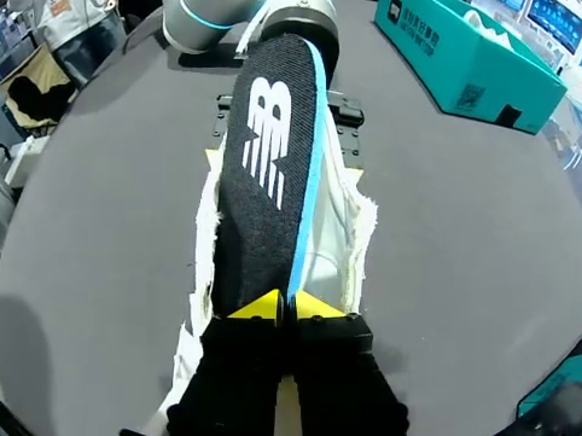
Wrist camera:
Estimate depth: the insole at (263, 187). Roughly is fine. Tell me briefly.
The insole at (263, 187) appears at a camera distance of 13 cm.
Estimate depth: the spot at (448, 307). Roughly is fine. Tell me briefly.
The spot at (448, 307) appears at a camera distance of 19 cm.
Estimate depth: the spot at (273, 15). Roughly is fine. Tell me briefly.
The spot at (273, 15) appears at a camera distance of 16 cm.
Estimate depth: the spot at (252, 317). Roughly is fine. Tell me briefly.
The spot at (252, 317) appears at a camera distance of 9 cm.
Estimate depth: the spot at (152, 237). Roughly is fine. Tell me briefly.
The spot at (152, 237) appears at a camera distance of 20 cm.
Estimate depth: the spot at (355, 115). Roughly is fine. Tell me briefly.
The spot at (355, 115) appears at a camera distance of 21 cm.
